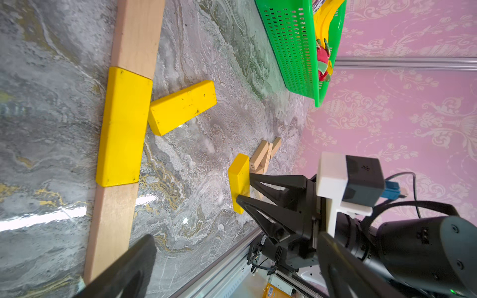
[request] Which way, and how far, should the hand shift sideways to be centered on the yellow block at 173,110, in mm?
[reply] 66 mm to the left.
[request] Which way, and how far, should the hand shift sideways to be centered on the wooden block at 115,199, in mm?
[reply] 106 mm to the left.
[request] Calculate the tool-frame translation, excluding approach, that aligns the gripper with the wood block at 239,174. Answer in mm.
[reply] 3 mm to the right, 26 mm down.
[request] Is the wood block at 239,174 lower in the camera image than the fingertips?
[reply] No.
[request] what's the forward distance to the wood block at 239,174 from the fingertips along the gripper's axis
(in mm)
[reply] 97 mm.
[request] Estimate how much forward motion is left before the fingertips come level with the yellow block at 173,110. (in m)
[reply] 0.109 m.
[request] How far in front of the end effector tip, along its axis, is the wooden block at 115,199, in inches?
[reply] 1.9 in.
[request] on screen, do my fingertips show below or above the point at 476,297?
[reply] Above.
